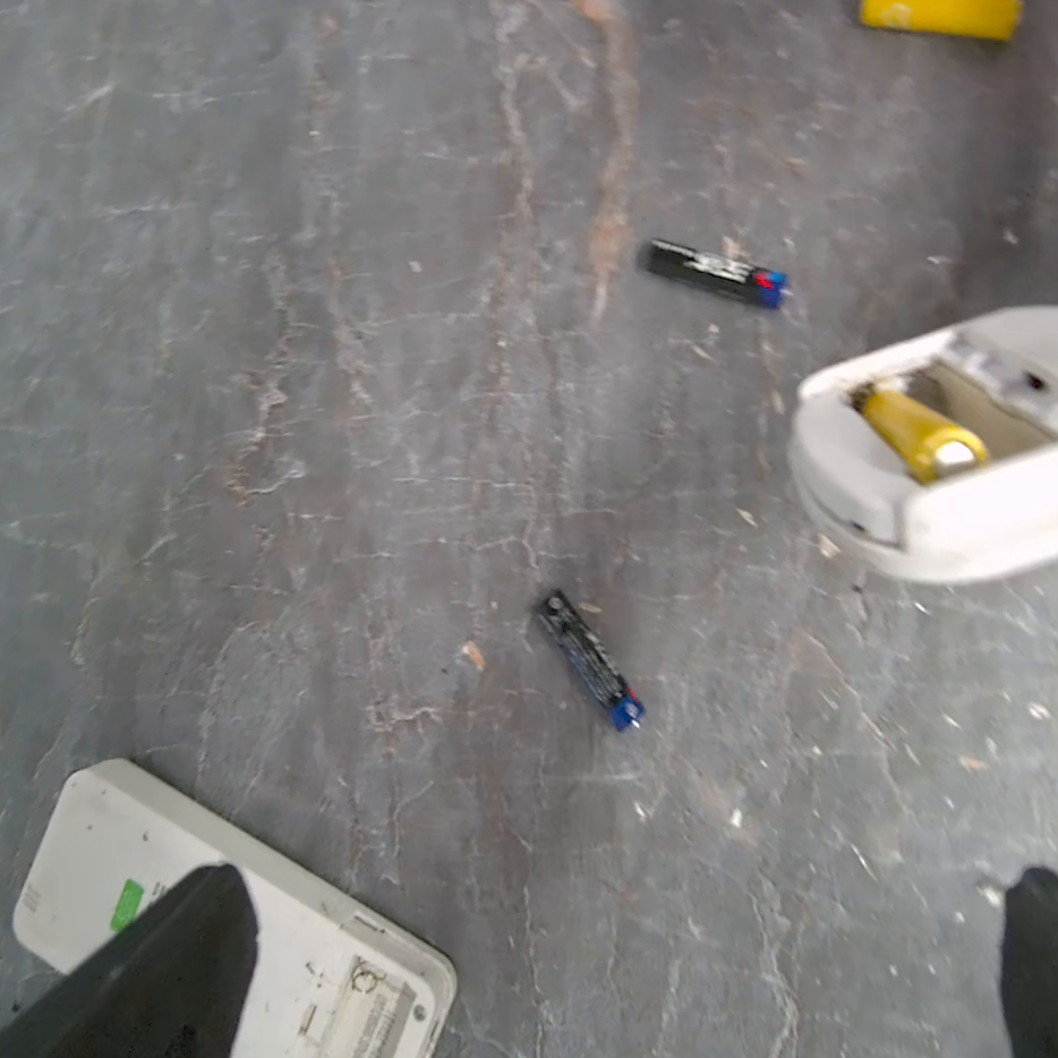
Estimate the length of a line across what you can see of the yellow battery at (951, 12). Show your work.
Actual size ≈ 4.4 cm
Edges: (862, 3), (1019, 20)
Size in pixels = sqrt((1019 - 862)^2 + (20 - 3)^2) = 158 px
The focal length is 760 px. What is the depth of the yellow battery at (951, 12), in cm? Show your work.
Distance = focal length * actual size / size in pixels = 760 * 4.4 / 158 = 21.2 cm
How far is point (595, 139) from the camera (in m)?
0.25
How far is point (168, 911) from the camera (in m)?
0.08
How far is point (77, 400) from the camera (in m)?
0.28
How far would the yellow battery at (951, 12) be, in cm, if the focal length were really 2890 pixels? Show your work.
Distance = focal length * actual size / size in pixels = 2890 * 4.4 / 158 = 80.5 cm
